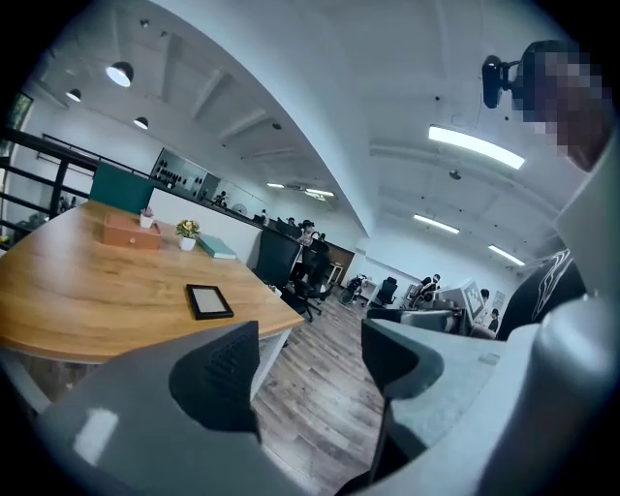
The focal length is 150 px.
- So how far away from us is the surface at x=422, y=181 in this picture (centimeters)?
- 259.0 centimeters
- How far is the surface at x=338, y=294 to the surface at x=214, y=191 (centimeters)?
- 608.4 centimeters
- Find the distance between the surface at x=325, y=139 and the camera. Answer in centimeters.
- 168.4 centimeters
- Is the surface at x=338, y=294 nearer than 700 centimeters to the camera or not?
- yes
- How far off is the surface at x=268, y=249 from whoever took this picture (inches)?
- 57.6 inches
